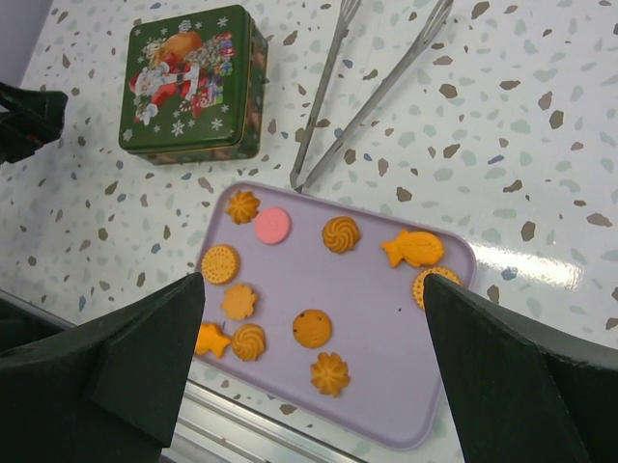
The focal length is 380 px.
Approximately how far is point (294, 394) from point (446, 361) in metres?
0.321

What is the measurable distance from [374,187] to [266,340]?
0.211 m

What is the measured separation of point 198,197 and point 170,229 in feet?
0.186

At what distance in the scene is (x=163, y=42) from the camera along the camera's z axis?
0.467 meters

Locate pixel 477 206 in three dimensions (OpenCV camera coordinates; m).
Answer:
(0.166, -0.032, 0.391)

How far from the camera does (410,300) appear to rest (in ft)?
1.280

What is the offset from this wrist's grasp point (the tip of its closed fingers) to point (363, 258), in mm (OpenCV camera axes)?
(52, 5, 263)

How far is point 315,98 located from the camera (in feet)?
1.486

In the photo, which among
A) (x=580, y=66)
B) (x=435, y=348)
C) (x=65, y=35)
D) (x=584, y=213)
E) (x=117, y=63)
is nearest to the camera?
(x=435, y=348)

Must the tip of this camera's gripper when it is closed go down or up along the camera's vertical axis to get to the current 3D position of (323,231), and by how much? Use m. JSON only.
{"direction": "up", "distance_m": 0.024}

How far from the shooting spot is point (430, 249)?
0.379m

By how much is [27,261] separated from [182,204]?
11.08 inches

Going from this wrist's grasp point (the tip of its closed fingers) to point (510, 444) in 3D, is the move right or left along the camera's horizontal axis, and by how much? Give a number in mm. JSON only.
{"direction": "right", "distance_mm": 44}

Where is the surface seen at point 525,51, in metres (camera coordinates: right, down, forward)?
(0.225, -0.200, 0.403)

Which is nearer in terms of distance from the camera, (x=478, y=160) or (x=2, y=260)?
(x=478, y=160)

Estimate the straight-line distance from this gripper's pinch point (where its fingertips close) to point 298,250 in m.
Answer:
0.287

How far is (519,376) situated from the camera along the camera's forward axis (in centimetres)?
7.9

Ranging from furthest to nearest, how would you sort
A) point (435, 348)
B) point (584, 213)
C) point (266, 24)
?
point (266, 24) > point (584, 213) > point (435, 348)

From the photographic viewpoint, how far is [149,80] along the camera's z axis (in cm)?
46.6

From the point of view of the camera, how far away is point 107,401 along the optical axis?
0.082m

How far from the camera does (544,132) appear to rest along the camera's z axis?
38.4 centimetres

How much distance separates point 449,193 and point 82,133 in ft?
1.784

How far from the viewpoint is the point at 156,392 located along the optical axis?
0.106 meters

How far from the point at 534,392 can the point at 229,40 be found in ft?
1.542

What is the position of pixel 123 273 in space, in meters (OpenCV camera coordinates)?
(-0.262, 0.049, 0.510)

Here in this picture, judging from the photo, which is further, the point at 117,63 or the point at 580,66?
the point at 117,63

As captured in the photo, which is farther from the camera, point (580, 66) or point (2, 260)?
point (2, 260)
